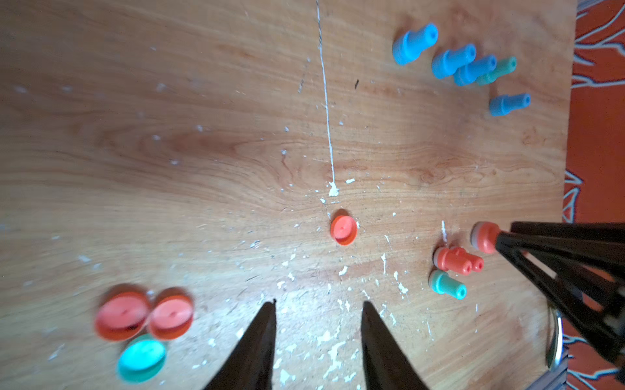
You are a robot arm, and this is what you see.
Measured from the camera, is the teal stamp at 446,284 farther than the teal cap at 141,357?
Yes
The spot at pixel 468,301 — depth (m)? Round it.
0.32
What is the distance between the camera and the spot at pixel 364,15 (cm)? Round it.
22
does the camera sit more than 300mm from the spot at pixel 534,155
Yes
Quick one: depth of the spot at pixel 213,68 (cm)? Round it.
16
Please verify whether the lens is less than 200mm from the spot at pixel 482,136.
No
